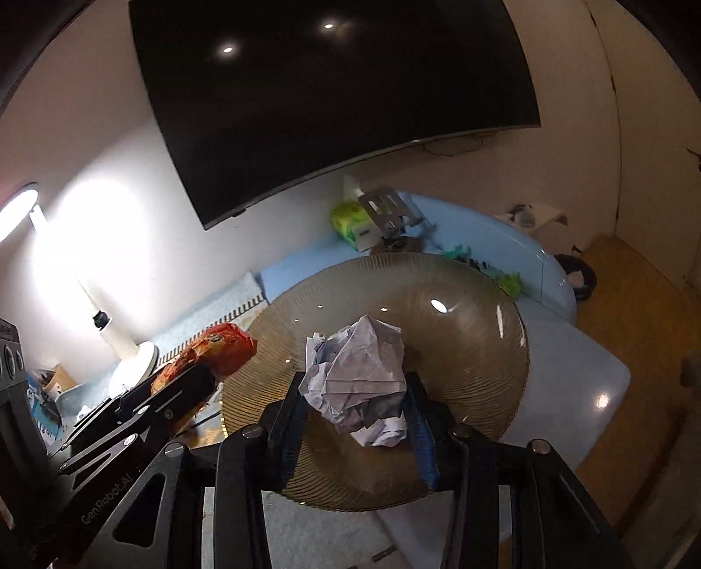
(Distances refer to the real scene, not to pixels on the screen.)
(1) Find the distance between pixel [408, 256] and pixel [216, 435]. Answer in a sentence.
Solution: Measured in 3D, the distance from pixel [408, 256] to pixel [216, 435] is 31.1 cm.
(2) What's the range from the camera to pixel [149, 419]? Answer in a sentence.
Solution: From the viewpoint of this photo, pixel [149, 419] is 9.5 cm away.
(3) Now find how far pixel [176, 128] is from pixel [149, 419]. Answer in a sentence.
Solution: The segment joining pixel [149, 419] and pixel [176, 128] has a length of 40.9 cm.
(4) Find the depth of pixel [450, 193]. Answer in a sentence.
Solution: The distance from the camera to pixel [450, 193] comes out to 66.0 cm.
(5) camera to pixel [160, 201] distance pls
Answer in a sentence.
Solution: The distance from the camera to pixel [160, 201] is 39.2 cm.
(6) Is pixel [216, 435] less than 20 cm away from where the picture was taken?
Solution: No
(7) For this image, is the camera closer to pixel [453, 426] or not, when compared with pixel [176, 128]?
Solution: Yes
